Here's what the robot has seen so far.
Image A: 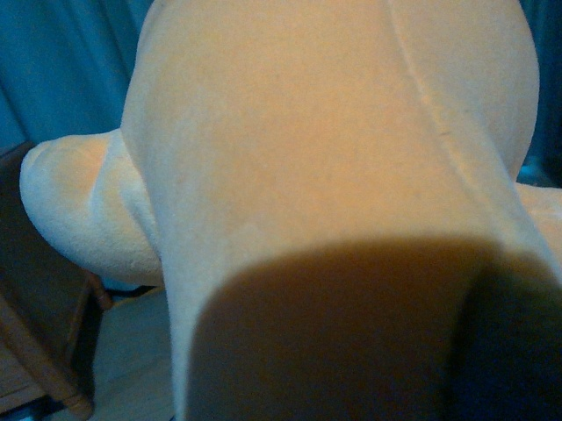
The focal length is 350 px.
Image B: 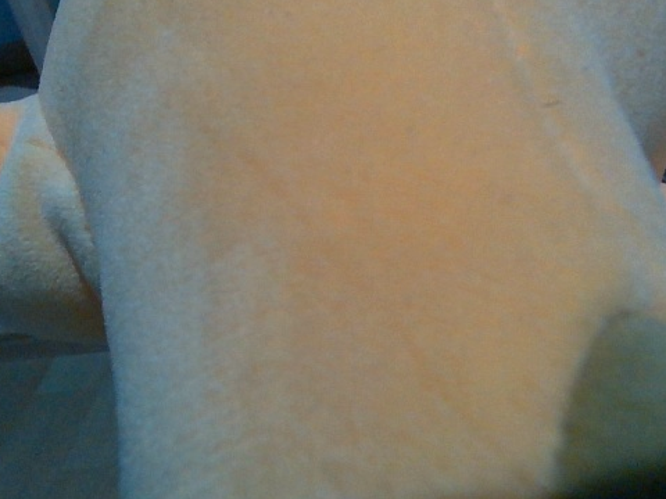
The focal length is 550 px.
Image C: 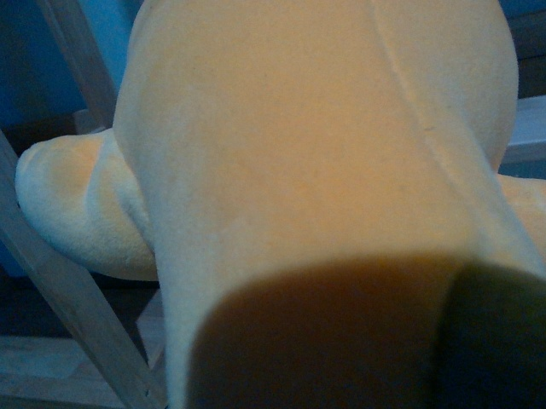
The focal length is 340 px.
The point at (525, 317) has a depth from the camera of 64 mm.
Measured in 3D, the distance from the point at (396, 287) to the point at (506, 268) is 23 mm.
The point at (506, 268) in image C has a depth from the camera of 66 mm.
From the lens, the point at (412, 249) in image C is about 65 mm away.
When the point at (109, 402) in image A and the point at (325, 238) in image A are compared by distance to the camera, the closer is the point at (325, 238) in image A.
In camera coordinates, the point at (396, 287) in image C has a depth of 65 mm.
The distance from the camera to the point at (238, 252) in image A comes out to 54 mm.
